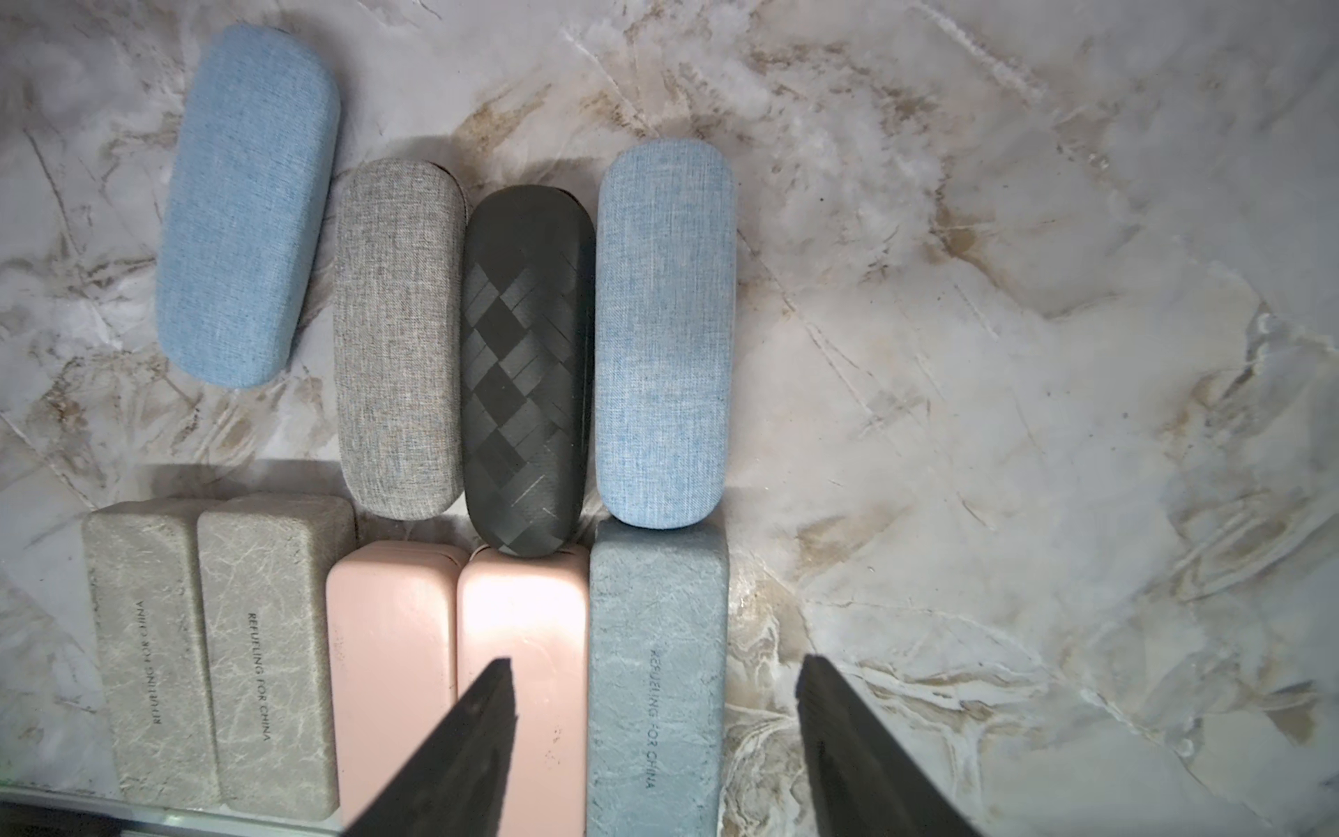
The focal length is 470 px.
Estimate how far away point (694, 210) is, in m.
0.193
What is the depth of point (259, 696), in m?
0.247
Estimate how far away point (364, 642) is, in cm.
24.0
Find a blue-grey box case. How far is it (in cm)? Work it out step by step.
Location: (655, 688)
Edges: (588, 676), (724, 678)
Span in pixels = sqrt((724 - 588)^2 + (678 - 676)^2) = 136 px
Real span: about 6.4 cm
Distance from the camera = focal length * real span / span in pixels = 470 * 6.4 / 136 = 22.1 cm
